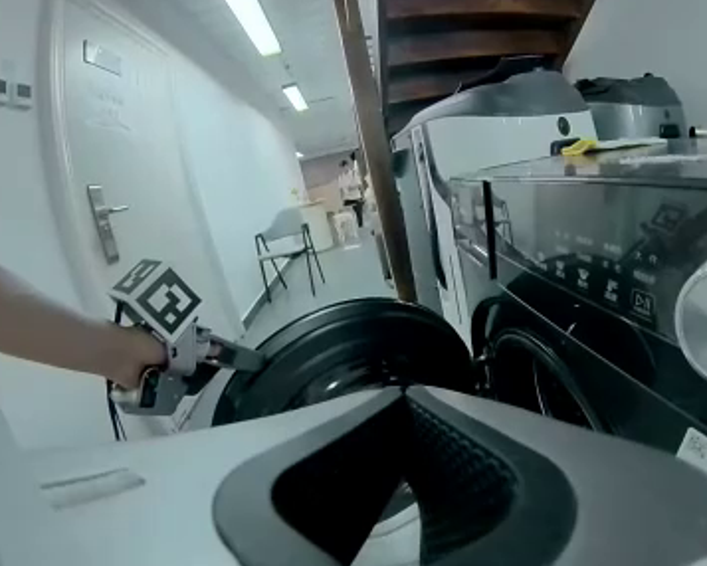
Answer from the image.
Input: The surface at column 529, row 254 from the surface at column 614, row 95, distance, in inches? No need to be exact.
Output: 42
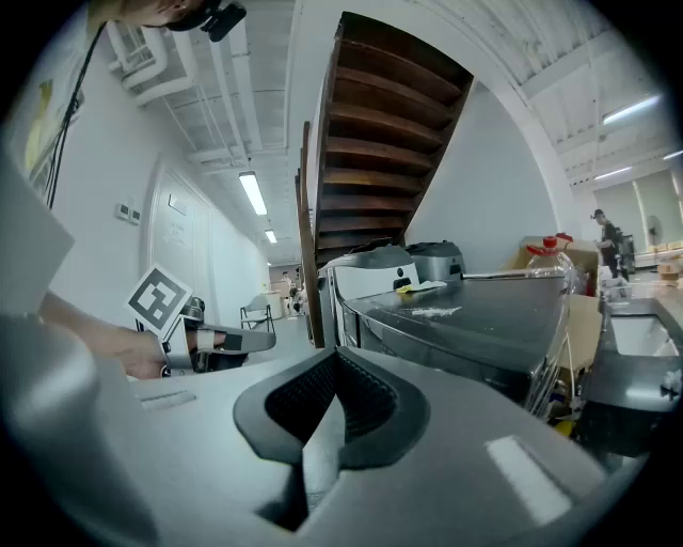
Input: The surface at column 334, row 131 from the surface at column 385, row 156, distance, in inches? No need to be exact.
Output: 18
